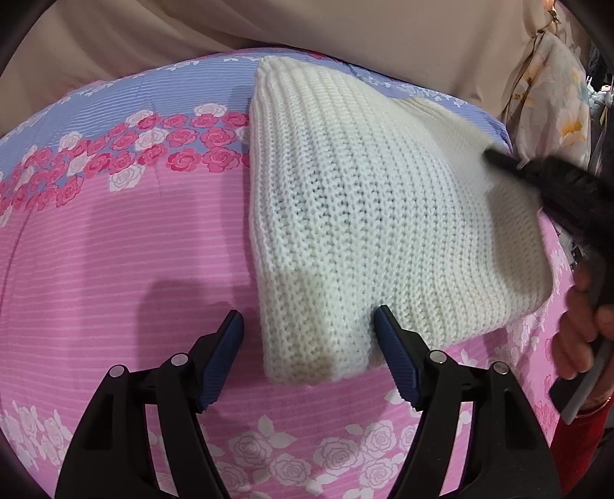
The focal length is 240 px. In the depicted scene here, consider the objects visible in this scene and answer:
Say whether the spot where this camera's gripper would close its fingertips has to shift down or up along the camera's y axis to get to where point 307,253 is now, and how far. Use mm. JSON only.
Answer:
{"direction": "up", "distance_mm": 34}

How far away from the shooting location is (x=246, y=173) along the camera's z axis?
0.19m

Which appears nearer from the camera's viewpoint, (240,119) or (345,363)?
(345,363)

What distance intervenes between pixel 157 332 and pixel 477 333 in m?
0.20

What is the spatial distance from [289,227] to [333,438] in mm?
122

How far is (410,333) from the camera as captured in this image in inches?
3.52

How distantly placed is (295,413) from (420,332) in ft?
0.27

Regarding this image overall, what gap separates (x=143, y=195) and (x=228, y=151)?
86mm

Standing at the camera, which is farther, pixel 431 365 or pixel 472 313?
pixel 472 313

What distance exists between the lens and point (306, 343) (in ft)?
0.34

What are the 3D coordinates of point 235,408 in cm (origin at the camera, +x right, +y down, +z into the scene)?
(-3.8, 8.5, 10.3)

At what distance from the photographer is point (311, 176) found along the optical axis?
11.9 cm

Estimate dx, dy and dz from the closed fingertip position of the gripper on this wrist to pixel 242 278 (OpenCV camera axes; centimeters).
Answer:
(-3.9, -1.8, 1.4)

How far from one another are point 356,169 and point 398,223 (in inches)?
1.44

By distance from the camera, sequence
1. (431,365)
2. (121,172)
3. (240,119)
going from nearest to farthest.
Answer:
(431,365) < (121,172) < (240,119)

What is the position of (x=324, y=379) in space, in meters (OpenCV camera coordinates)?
(0.010, 0.062, 0.102)

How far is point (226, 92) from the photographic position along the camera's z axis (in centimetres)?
23.9

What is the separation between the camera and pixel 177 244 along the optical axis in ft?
0.47

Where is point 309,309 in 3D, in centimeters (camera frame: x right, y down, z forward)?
(0.2, 2.7, 10.8)

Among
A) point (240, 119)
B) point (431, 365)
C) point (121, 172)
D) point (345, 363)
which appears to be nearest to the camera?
point (431, 365)

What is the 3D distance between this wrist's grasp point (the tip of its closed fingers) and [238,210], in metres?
0.09

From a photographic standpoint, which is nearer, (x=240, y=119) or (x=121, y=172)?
(x=121, y=172)

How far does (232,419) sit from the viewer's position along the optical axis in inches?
3.91

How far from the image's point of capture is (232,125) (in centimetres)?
21.3

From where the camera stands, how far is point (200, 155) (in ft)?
0.61

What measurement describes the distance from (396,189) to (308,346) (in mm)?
92

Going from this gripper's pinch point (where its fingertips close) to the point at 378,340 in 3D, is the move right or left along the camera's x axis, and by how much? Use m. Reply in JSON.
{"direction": "right", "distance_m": 0.036}
